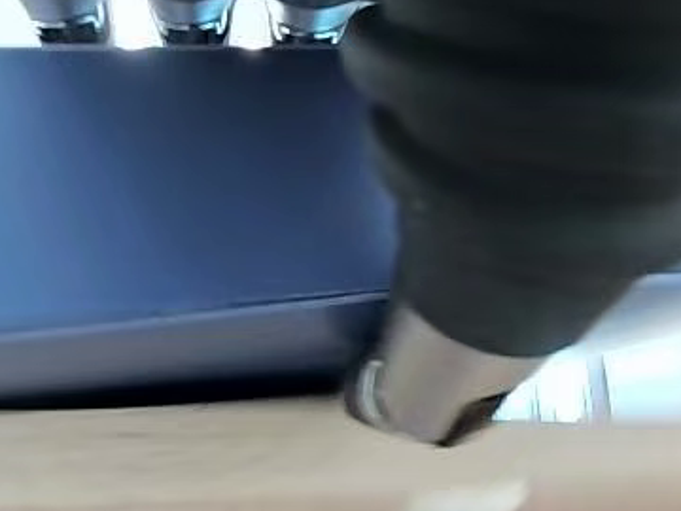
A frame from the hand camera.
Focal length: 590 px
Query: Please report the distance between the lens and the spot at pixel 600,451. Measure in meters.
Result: About 0.153 meters.
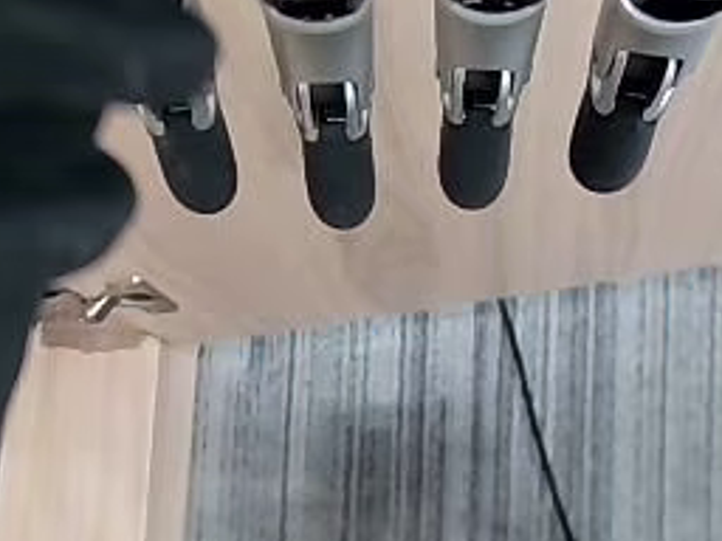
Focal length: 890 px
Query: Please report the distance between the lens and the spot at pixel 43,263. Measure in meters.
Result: About 0.064 meters.
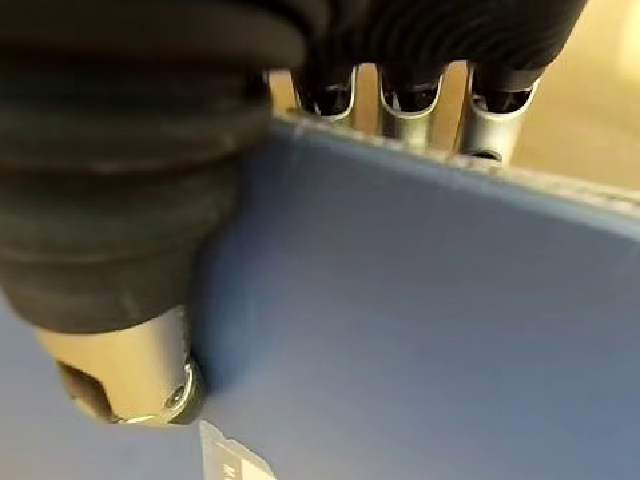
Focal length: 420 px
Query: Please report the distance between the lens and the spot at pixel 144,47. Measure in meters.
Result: About 0.050 meters.
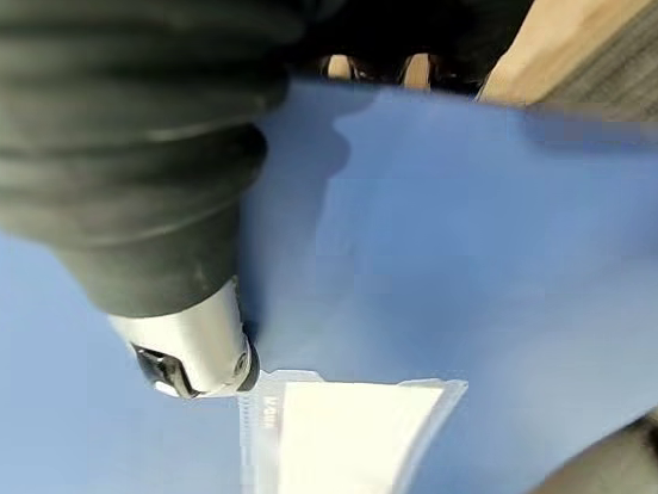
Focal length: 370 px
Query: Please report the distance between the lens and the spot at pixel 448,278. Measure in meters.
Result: About 0.109 meters.
